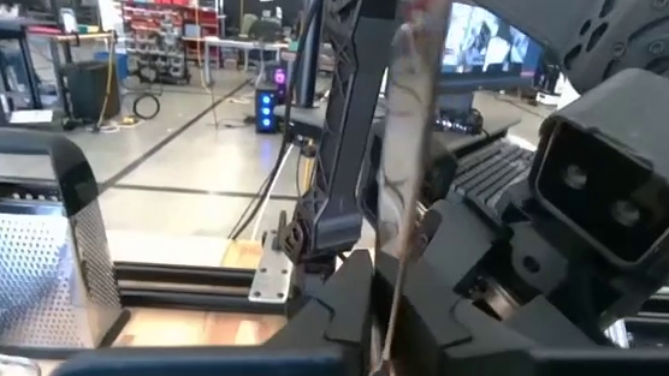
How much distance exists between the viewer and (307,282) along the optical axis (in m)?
0.496

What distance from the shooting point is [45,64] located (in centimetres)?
377.5

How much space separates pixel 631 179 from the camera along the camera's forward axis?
104 millimetres

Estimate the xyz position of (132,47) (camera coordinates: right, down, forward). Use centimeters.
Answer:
(-228.4, -159.5, 446.3)

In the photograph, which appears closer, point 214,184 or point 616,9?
point 616,9

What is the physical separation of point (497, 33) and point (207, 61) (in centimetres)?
438.8

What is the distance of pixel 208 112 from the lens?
4559 millimetres

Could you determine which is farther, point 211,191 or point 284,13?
point 284,13

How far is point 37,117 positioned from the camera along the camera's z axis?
11.531ft

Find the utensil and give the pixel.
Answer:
(404, 159)

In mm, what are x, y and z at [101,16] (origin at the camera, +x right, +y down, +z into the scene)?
(-2462, -1819, 4168)

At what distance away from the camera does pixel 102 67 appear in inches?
153.02

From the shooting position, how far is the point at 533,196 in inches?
5.21

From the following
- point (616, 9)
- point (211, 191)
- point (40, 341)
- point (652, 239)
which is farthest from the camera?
point (211, 191)

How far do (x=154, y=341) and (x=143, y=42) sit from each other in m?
4.838

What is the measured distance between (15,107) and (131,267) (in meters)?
4.090

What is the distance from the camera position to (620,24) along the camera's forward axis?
0.575 ft

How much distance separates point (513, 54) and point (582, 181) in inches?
41.71
